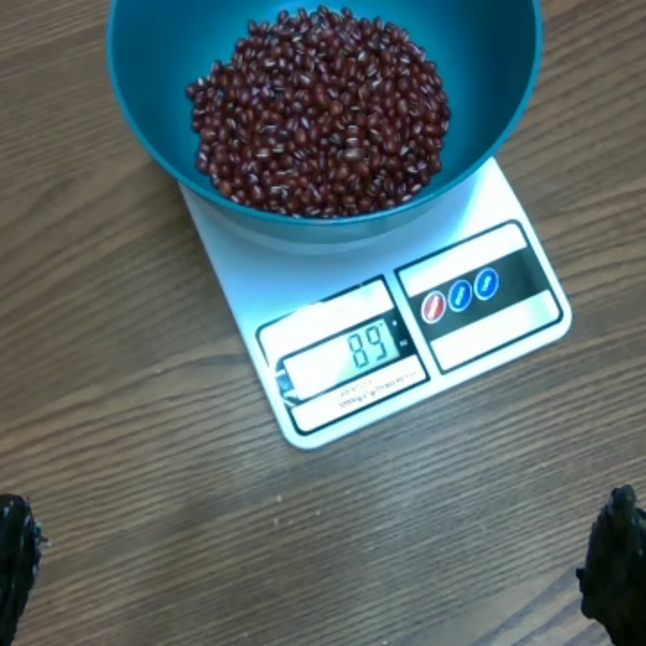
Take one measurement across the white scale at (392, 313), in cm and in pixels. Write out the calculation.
Physical span ≈ 15.1 cm
Edges: (238, 323), (521, 205)
Span in pixels = √((521 − 238)² + (323 − 205)²) = 307 px
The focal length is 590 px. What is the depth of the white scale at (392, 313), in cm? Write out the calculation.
Depth = focal length × physical span ÷ span in pixels = 590 × 15.1 ÷ 307 = 29.0 cm
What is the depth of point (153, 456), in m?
0.28
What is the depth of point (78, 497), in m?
0.28
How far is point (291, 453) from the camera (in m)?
0.28
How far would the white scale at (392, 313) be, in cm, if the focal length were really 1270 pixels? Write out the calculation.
Depth = focal length × physical span ÷ span in pixels = 1270 × 15.1 ÷ 307 = 62.5 cm
